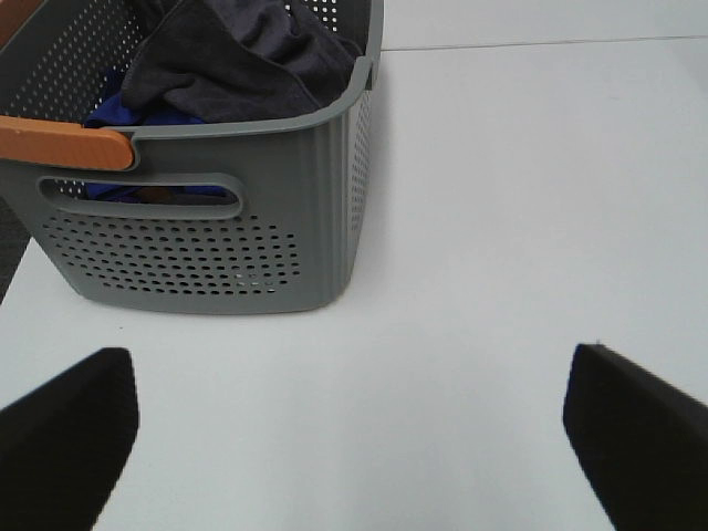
Query: From the camera's perspective, should a hand pushing the orange handle sideways away from the gripper start on its left or right side?
Result: Right
Query: Going by the picture, should the towel at pixel <238, 55> be shifted left or right to make it more off-centre?
Result: Left
Query: Would packing the orange handle away shrink the tally of items right of the gripper in the camera's view?
Result: No
Query: Sliding the camera sideways to centre the grey perforated basket at pixel <221, 242>, which way should it move, right or left?
Result: Left
